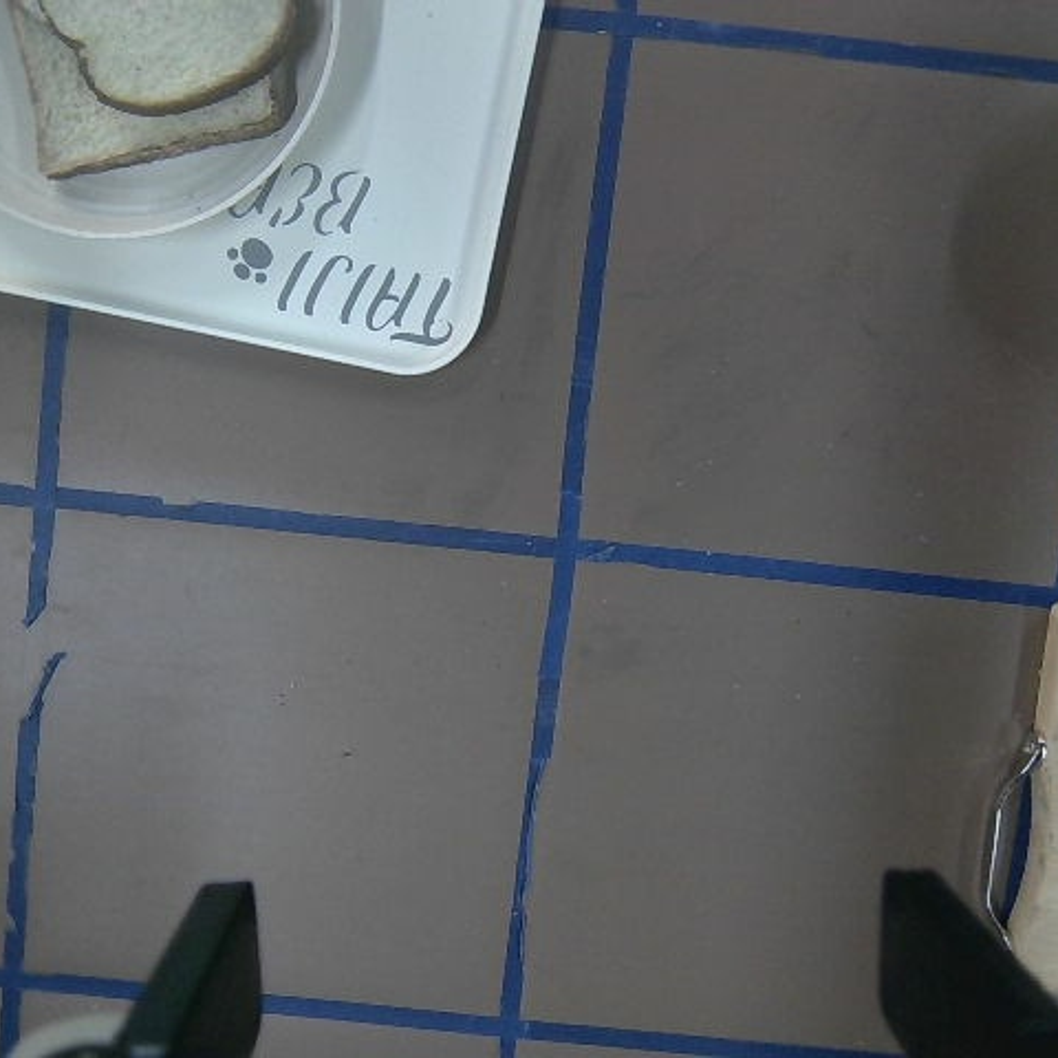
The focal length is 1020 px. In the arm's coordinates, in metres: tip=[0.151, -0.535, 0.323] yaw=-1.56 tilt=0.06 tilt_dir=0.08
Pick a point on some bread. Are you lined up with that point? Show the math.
Bread: pixel (157, 56)
Spot straight below the gripper: (519, 630)
Error right in the image ≈ -0.160 m
Error up in the image ≈ 0.264 m
Image right, in the arm's axes = (cos(yaw), sin(yaw)) = (cos(-1.56), sin(-1.56)) = (0.011, -1.000)
Image up, in the arm's axes = (-sin(yaw), cos(yaw)) = (1.000, 0.011)
Move = error right × image right + error up × image up = -0.160 × (0.011, -1.000) + 0.264 × (1.000, 0.011) = (0.262, 0.163) m
New position = tip + move = (0.151, -0.535) + (0.262, 0.163) = (0.413, -0.372) m
Distance to move = √(0.262² + 0.163²) = 0.309 m
Lined up (within 0.02 m)? 0.309 ≥ 0.02, so no
